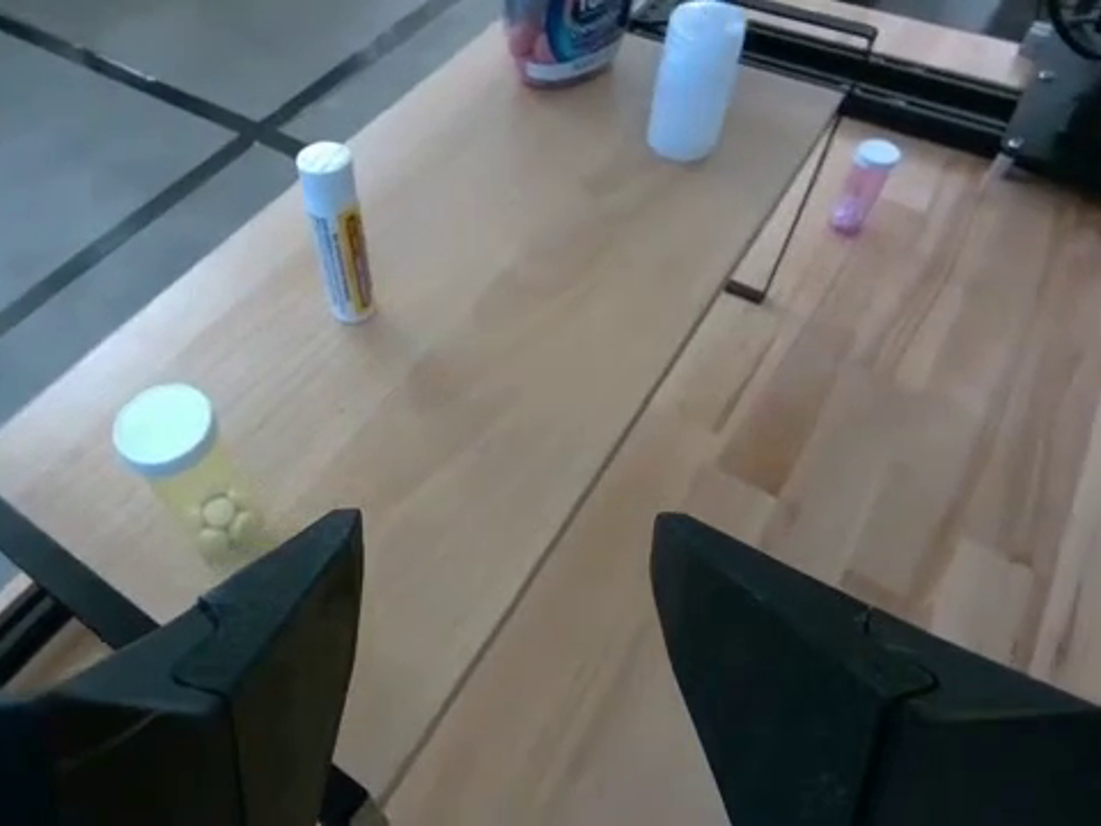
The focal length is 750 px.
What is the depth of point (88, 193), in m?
1.944
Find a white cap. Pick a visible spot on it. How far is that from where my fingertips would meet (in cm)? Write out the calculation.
Where the fingertips would meet: at (523, 548), depth ≈ 11.0 cm
White cap: at (166, 421), depth ≈ 20.0 cm
Forward = object depth − fingertip depth = 20.0 − 11.0 = 9.0 cm
Right of the fingertips ≈ -8.8 cm
Down from the fingertips ≈ -1.8 cm
Distance = √(forward² + right² + down²) = √(9.0² + (-8.8)² + (-1.8)²) = 12.7 cm
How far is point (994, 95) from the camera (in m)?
0.586
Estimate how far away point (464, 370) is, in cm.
28.3
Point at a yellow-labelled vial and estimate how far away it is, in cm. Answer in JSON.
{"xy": [324, 161], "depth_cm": 24.5}
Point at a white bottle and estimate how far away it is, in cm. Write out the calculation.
Position in the image: (703, 42)
Edges: (660, 73), (732, 88)
Apparent size = √((732 − 660)² + (88 − 73)²) = 74 px
True size ≈ 3.2 cm
Depth = focal length × true size ÷ apparent size = 750 × 3.2 ÷ 74 = 32.4 cm
